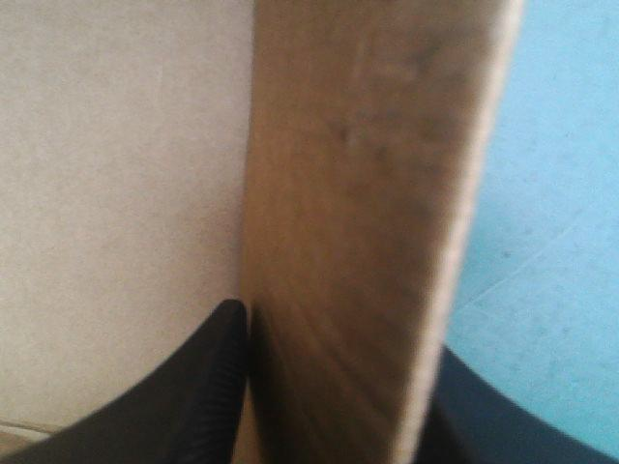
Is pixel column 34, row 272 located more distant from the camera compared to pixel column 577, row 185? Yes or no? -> yes
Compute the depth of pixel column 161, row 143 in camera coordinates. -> 15.0 cm
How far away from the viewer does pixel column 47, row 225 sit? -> 16.0 cm
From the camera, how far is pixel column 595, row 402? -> 15.7 cm
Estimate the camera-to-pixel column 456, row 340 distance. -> 15.7 cm
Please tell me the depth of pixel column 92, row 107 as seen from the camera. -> 15.0 cm
